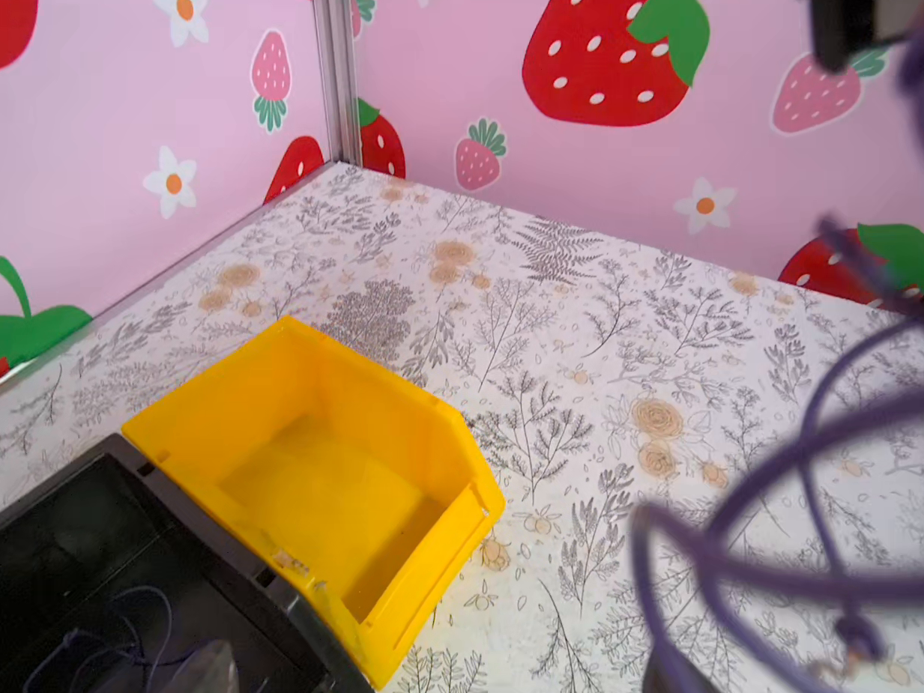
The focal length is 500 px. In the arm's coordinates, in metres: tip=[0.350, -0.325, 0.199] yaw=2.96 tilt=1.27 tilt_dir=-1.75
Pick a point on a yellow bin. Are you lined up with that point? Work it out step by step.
Yellow bin: pixel (367, 406)
Where the gripper would land if it went straight down: below the picture
Error right in the picture ≈ -0.052 m
Error up in the picture ≈ 0.183 m
Picture right, in the arm's axes = (cos(yaw), sin(yaw)) = (cos(2.96), sin(2.96)) = (-0.984, 0.181)
Picture up, in the arm's axes = (-sin(yaw), cos(yaw)) = (-0.181, -0.984)
Move = error right × picture right + error up × picture up = -0.052 × (-0.984, 0.181) + 0.183 × (-0.181, -0.984) = (0.018, -0.189) m
New position = tip + move = (0.350, -0.325) + (0.018, -0.189) = (0.368, -0.514) m
Length of the move = √(0.018² + (-0.189)²) = 0.190 m
Lined up (within 0.02 m)? 0.190 ≥ 0.02, so no
